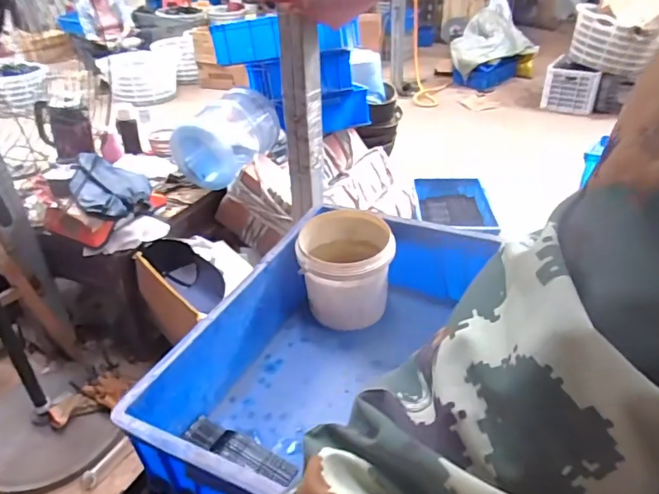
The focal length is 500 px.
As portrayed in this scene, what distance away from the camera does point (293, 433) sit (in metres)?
0.72

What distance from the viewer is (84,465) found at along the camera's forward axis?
4.727ft

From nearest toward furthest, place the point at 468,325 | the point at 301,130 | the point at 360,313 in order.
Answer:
the point at 468,325
the point at 360,313
the point at 301,130

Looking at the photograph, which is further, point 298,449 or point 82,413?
point 82,413

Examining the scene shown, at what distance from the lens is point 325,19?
132.9 cm

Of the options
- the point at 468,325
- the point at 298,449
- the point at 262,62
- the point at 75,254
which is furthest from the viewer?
the point at 262,62

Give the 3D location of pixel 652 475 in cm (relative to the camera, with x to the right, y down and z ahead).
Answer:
(10.6, 7.5, 16.6)

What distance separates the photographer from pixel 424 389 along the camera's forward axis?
244mm

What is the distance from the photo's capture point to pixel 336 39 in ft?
6.21

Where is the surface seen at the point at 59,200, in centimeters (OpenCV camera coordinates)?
(-85.6, -14.8, 160.1)

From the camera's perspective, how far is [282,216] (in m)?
1.87

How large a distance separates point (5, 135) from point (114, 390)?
1237mm

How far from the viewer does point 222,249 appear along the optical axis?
5.923ft

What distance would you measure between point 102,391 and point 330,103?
4.415 ft

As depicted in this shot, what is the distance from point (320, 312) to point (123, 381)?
1140mm

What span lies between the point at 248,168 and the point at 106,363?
0.86 m

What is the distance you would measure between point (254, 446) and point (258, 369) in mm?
154

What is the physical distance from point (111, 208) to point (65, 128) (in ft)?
2.97

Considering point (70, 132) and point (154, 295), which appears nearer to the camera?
point (154, 295)

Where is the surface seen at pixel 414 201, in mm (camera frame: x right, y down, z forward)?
(437, -230, 2578)

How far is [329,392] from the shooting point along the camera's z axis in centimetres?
77.3

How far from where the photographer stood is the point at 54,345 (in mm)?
1821

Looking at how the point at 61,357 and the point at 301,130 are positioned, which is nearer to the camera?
the point at 301,130
